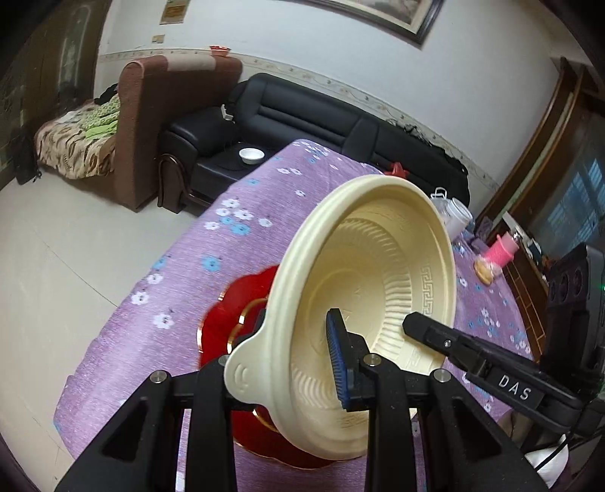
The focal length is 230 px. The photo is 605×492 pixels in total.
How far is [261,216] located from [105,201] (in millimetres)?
1475

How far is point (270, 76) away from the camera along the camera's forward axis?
1.253m

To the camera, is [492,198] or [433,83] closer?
[433,83]

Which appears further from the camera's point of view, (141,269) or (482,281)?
(141,269)

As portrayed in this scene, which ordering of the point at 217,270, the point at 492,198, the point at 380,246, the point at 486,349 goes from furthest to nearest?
1. the point at 492,198
2. the point at 217,270
3. the point at 380,246
4. the point at 486,349

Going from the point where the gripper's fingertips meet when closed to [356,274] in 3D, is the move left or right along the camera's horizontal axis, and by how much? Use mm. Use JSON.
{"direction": "right", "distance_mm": 34}

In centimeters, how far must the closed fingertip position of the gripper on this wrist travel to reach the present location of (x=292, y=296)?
6.8

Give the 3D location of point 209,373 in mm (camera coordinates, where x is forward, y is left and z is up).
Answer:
(67, 31, -40)

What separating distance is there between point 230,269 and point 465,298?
0.486 meters

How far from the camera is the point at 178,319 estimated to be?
198 mm

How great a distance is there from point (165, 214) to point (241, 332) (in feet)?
4.392

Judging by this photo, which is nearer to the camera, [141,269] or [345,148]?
[141,269]

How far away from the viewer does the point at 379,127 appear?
130.2 cm

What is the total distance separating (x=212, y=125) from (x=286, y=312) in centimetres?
140.6

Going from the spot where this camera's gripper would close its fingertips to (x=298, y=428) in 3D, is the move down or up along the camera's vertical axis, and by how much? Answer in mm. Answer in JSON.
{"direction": "down", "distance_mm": 30}

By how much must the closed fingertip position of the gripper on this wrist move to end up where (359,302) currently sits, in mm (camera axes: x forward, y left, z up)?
(13, -37, 4)

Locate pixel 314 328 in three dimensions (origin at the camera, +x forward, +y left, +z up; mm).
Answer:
(120, -7, -39)

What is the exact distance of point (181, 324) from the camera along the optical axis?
0.197 metres

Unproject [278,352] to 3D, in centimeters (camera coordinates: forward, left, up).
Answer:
(6.1, 0.7, -2.8)

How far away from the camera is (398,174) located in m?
1.099

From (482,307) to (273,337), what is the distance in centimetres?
58.6

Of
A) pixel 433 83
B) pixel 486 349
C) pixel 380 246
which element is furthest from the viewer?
pixel 433 83

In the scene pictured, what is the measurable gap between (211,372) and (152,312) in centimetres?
17.1

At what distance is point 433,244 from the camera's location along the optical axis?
0.139 meters

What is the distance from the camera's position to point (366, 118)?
1.293 metres

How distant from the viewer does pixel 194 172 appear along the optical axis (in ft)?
3.499

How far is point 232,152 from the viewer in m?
1.199
